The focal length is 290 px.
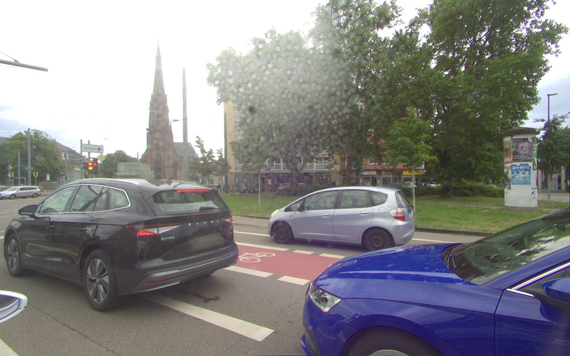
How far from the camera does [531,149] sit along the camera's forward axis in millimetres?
14703

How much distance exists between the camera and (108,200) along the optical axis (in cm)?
385

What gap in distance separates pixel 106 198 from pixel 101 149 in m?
19.1

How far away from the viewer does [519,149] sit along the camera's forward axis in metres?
14.9

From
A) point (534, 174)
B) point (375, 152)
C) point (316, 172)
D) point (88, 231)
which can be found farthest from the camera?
point (316, 172)

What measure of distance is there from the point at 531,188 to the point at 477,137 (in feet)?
41.6

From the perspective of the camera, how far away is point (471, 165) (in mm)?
23987

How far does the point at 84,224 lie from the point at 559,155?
26.1 metres

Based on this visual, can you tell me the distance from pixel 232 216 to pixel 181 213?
0.90 m

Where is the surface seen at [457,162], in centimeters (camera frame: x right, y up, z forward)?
(1470, 175, 2493)

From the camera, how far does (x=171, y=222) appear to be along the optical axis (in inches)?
136

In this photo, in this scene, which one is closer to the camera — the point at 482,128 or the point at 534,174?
the point at 534,174

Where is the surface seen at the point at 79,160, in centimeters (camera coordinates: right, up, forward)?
(-3353, 359, 4745)

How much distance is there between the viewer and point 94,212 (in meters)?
3.81

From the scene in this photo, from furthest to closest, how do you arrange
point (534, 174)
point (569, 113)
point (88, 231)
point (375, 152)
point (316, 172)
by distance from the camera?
point (316, 172) → point (375, 152) → point (569, 113) → point (534, 174) → point (88, 231)

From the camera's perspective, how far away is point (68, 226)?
3.99 m

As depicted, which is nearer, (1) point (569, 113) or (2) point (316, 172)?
(1) point (569, 113)

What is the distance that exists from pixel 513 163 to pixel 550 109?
14272 millimetres

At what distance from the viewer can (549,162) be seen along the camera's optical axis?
1951cm

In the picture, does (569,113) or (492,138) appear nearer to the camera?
(569,113)

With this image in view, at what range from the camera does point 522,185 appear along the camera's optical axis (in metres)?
14.9

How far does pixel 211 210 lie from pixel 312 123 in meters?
23.3

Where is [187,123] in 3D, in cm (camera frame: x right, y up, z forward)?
(-772, 458, 2303)
